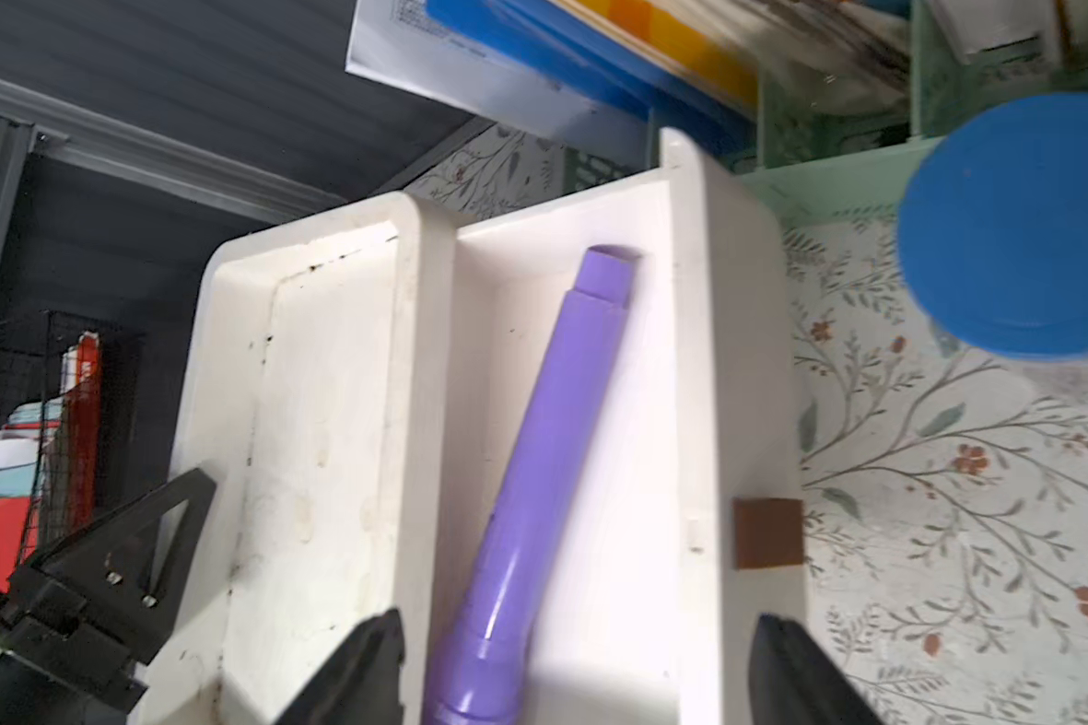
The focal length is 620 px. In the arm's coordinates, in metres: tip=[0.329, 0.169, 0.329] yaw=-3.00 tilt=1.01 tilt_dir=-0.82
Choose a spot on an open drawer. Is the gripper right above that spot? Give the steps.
Open drawer: at (694, 370)
Where the gripper would land: (1006, 555)
Error right in the picture ≈ -0.041 m
Error up in the picture ≈ 0.061 m
Picture right, in the arm's axes = (cos(yaw), sin(yaw)) = (cos(-3.00), sin(-3.00)) = (-0.990, -0.141)
Picture up, in the arm's axes = (-sin(yaw), cos(yaw)) = (0.141, -0.990)
Move = error right × picture right + error up × picture up = -0.041 × (-0.990, -0.141) + 0.061 × (0.141, -0.990) = (0.049, -0.055) m
Target = tip + move = (0.329, 0.169) + (0.049, -0.055) = (0.378, 0.114) m
Length of the move = √(0.049² + (-0.055)²) = 0.074 m
Lined up (within 0.02 m)? 0.074 ≥ 0.02, so no
